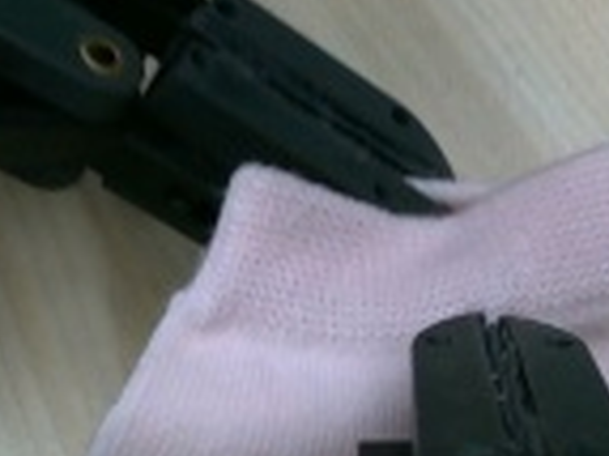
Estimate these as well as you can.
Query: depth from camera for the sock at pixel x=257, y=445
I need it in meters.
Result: 0.091
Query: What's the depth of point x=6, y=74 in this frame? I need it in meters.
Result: 0.102
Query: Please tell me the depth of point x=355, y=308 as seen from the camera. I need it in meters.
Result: 0.097
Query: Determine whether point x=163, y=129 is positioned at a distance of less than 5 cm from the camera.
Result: Nope
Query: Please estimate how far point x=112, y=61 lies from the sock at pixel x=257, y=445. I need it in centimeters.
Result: 4.6
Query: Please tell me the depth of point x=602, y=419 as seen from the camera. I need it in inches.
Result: 3.0
